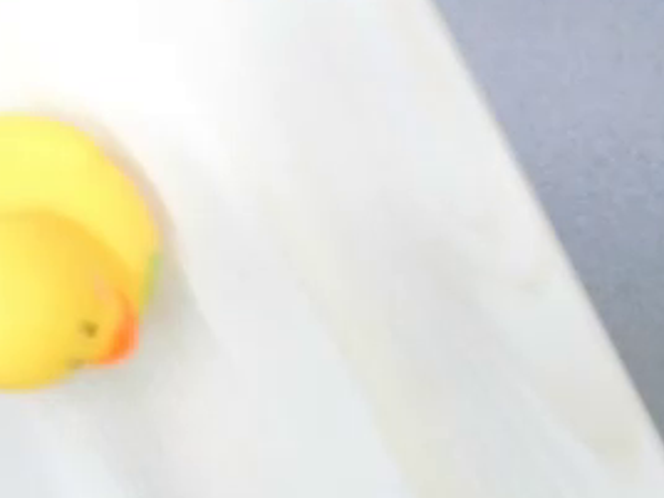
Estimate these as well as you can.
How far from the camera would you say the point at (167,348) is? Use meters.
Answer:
roughly 0.186 m
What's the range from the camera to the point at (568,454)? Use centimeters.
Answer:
roughly 18.5 cm
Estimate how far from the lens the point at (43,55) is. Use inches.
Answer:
roughly 7.2 in
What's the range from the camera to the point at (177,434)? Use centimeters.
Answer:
roughly 18.6 cm
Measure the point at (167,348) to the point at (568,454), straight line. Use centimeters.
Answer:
roughly 8.6 cm
